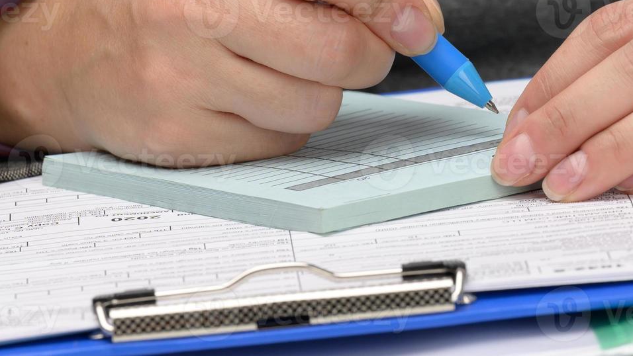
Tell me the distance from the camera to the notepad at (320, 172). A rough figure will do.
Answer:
The camera is 14 in from the notepad at (320, 172).
